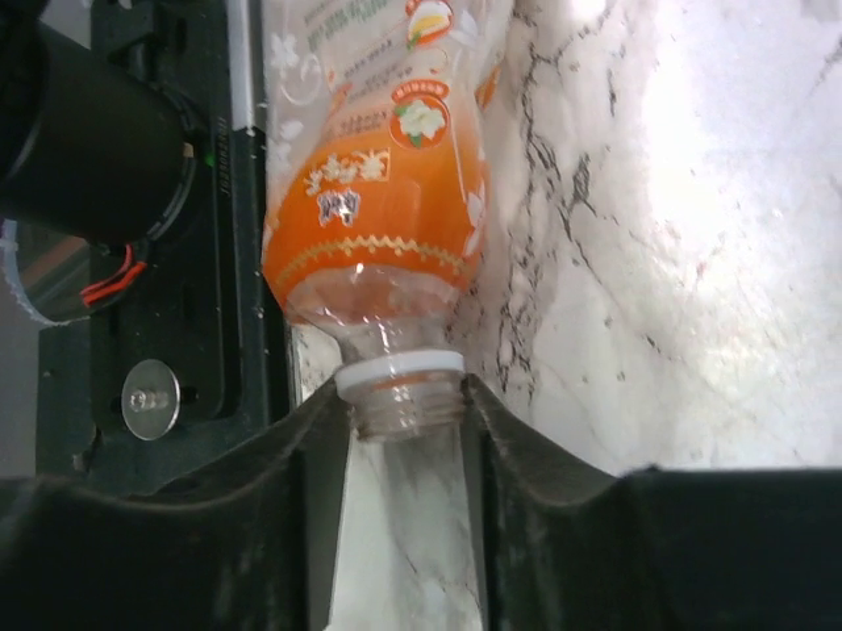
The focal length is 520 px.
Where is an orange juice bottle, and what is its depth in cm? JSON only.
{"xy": [375, 224], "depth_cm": 11.4}
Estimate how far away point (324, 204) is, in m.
0.12
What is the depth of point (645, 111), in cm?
14.2
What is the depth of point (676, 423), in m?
0.13
